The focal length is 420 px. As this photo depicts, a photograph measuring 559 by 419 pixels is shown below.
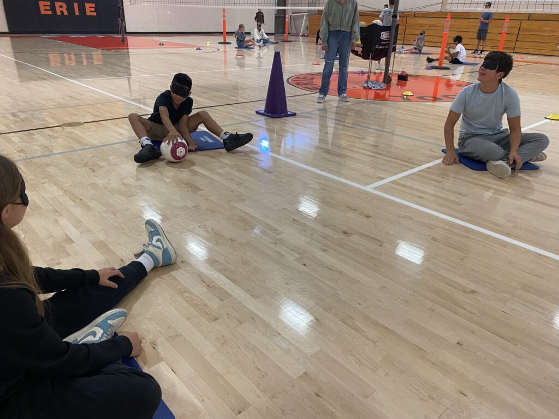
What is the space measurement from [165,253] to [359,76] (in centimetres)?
814

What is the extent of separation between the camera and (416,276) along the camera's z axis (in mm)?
2293

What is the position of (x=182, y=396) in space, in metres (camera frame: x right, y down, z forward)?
(-0.35, 0.68, 1.54)

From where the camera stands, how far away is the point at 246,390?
1.57m

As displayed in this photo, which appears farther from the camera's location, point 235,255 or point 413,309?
point 235,255

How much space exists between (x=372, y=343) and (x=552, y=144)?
4177 millimetres

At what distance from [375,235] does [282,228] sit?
0.60m

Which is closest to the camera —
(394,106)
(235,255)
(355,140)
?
(235,255)

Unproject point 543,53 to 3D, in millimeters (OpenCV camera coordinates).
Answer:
(9238, -5455, 14828)

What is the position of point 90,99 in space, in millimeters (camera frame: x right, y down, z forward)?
(-2739, -1605, 6152)

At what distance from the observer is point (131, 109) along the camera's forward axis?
18.3 feet

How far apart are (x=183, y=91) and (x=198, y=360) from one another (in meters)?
2.65

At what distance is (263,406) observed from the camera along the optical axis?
1514 mm

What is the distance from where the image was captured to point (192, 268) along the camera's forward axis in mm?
2305

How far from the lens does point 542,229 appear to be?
2.84 meters

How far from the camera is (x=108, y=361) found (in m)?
1.39

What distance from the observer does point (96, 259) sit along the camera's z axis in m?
2.33

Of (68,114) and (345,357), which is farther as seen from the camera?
(68,114)

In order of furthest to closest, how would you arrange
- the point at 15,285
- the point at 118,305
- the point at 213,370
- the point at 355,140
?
the point at 355,140 > the point at 118,305 > the point at 213,370 > the point at 15,285

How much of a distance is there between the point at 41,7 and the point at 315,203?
18.0 m

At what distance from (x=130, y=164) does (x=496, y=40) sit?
1631 cm

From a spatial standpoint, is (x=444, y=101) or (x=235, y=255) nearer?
(x=235, y=255)

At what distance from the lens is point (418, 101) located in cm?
688
